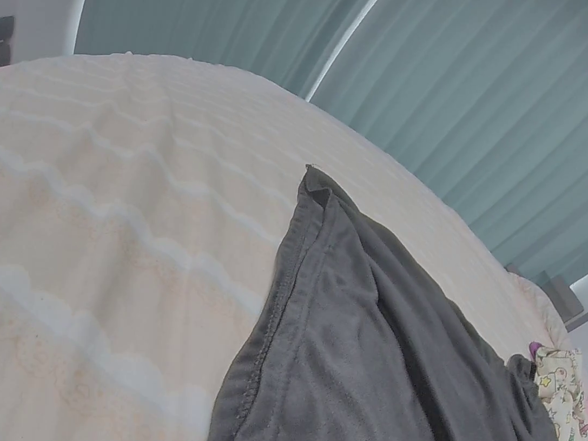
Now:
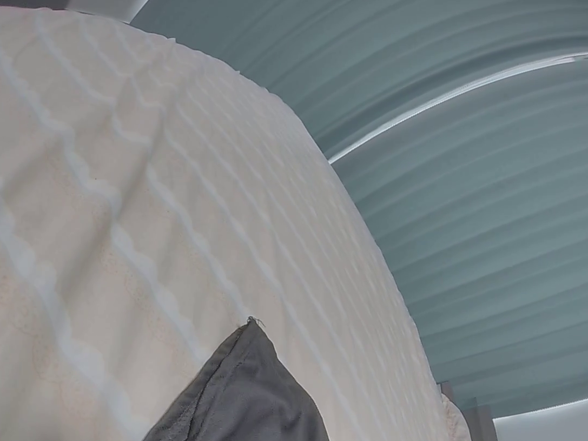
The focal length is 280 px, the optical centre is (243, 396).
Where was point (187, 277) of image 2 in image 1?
[237, 159]
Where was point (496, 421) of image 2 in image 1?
[573, 287]
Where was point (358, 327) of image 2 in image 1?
[393, 199]
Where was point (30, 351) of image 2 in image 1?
[154, 184]
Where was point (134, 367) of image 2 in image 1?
[227, 194]
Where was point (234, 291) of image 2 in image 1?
[275, 166]
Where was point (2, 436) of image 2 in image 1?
[150, 218]
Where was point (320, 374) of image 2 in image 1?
[373, 219]
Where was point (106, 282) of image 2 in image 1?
[186, 160]
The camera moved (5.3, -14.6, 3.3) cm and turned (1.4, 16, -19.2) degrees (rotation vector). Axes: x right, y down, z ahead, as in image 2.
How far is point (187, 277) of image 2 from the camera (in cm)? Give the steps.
Match in image 1: (237, 159)
Lens distortion: too large to triangulate
Depth by eye ≈ 21.2 cm
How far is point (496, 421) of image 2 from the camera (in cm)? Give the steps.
Match in image 1: (573, 287)
Lens distortion: too large to triangulate
Depth by eye ≈ 142.4 cm
